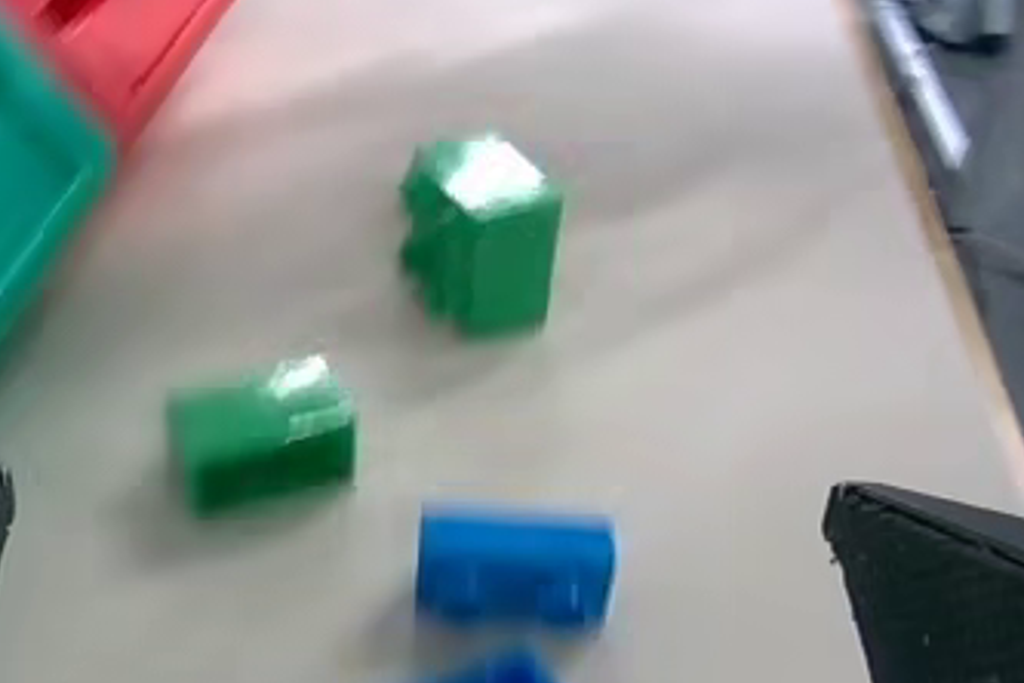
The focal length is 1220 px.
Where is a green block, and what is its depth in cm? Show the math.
Position in the image: (272, 435)
Endpoints: (176, 454), (352, 412)
Size in pixels = sqrt((352 - 176)**2 + (454 - 412)**2) = 181 px
Actual size ~ 3.4 cm
Depth = focal length * actual size / size in pixels = 1220 * 3.4 / 181 = 22.9 cm
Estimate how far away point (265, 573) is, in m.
0.221
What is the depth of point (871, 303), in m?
0.279
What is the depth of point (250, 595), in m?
0.217
